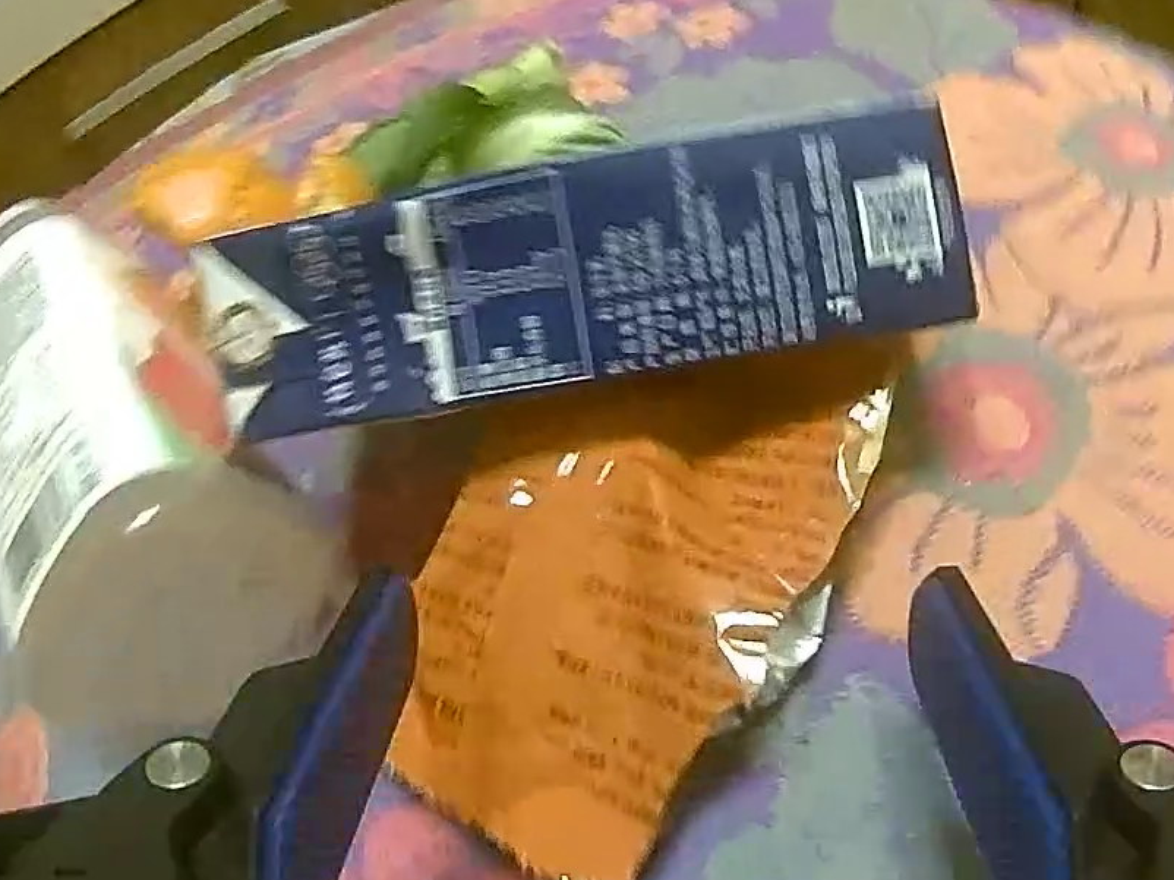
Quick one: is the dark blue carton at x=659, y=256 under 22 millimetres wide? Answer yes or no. no
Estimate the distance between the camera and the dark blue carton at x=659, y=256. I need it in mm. Maybe 143 millimetres.
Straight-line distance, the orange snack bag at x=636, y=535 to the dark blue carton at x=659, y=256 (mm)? Approximately 45 millimetres.
